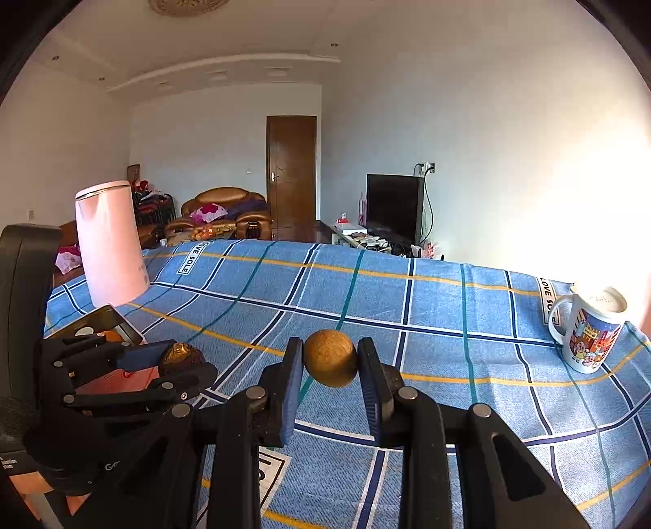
What's the z-distance of pixel (277, 230) from the camera?
A. 164.4 in B. 320.8 in C. 626.2 in
Answer:
A
What's the z-distance of pixel (521, 138) from the camera?
A. 41.9 in B. 29.3 in C. 14.3 in D. 20.5 in
Answer:
B
What's the z-distance of pixel (476, 281) from the camera?
A. 12.2 in B. 7.1 in
Answer:
A
